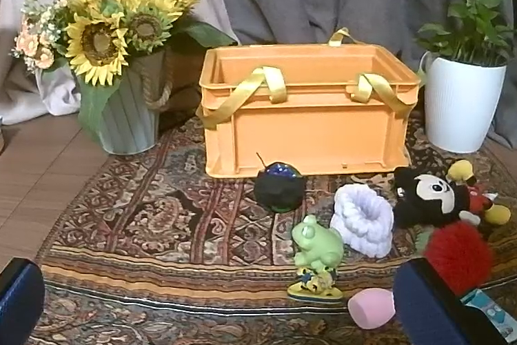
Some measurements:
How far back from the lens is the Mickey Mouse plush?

447 mm

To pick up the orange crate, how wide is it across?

293 mm

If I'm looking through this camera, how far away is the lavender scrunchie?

424 mm

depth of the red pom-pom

349 mm

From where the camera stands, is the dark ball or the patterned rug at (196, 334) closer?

the patterned rug

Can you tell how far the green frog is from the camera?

420 mm

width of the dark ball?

63 mm

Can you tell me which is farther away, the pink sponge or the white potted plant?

the white potted plant

